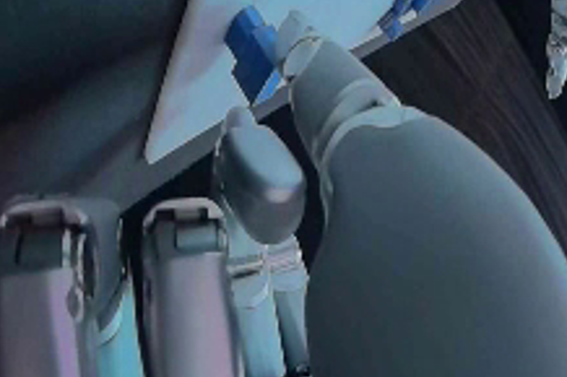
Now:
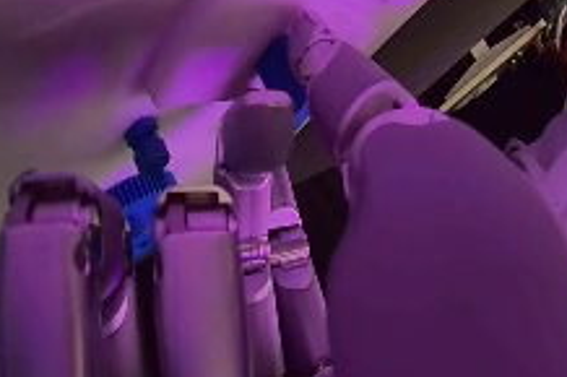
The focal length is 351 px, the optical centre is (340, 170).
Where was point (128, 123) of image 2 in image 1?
out of view
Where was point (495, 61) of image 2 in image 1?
out of view
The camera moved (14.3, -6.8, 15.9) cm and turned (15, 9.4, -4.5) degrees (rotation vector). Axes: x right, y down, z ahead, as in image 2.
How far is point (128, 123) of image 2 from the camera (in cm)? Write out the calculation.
Same point in image 1: out of view, so can't triangulate
Depth by eye ≈ 11.6 cm
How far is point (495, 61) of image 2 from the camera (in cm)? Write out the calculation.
Same point in image 1: out of view, so can't triangulate
Depth by eye ≈ 139.4 cm
